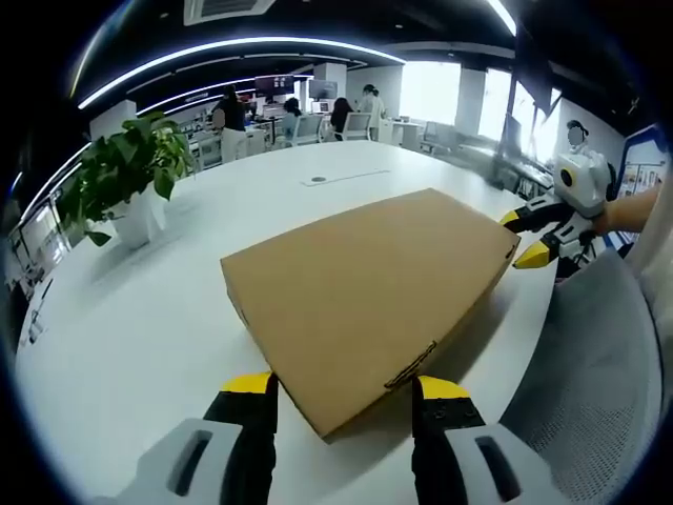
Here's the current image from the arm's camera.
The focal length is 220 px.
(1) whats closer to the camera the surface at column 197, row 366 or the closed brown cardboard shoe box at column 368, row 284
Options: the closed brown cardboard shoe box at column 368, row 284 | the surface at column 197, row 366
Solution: the closed brown cardboard shoe box at column 368, row 284
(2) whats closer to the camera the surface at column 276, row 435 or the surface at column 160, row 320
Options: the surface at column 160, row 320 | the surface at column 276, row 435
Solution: the surface at column 276, row 435
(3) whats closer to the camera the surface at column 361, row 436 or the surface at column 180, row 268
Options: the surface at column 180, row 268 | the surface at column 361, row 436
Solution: the surface at column 361, row 436
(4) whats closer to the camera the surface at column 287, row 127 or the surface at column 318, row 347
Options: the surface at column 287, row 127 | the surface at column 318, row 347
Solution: the surface at column 318, row 347
